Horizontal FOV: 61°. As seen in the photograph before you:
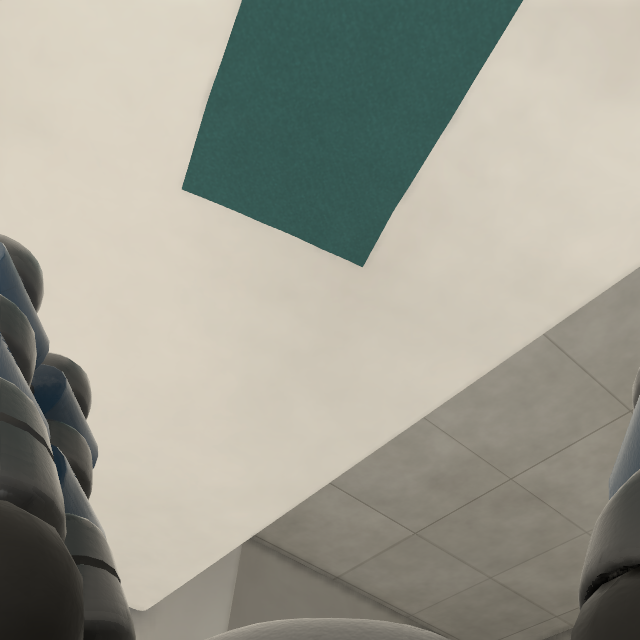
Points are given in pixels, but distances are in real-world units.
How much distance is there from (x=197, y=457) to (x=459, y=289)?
0.990 feet

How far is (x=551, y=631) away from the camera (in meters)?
2.200

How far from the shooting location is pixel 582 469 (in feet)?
5.316

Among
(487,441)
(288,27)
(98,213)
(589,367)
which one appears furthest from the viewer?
(487,441)

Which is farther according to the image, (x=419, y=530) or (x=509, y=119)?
(x=419, y=530)

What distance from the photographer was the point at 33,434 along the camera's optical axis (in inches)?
2.65

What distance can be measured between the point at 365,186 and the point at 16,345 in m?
0.302

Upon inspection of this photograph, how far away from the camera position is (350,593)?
6.744ft

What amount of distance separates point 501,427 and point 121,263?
4.434ft

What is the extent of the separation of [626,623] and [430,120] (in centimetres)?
32.3

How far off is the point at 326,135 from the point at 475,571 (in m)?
2.003

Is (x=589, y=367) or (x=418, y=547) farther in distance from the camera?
(x=418, y=547)

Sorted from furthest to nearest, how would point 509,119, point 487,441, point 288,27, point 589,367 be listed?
point 487,441, point 589,367, point 509,119, point 288,27

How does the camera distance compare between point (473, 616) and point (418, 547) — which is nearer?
point (418, 547)

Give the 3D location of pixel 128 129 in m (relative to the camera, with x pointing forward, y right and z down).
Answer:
(0.347, -0.123, -0.122)

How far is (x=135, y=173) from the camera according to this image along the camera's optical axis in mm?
364

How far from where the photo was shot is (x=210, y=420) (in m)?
0.500

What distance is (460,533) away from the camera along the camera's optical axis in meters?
1.835

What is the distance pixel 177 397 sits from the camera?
0.484 meters

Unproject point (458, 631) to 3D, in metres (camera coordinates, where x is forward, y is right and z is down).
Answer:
(2.233, 0.571, 1.284)

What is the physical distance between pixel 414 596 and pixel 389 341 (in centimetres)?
197.8

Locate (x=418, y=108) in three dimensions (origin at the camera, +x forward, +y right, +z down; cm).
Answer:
(33.1, 6.0, -12.9)

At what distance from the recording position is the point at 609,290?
1.256 m
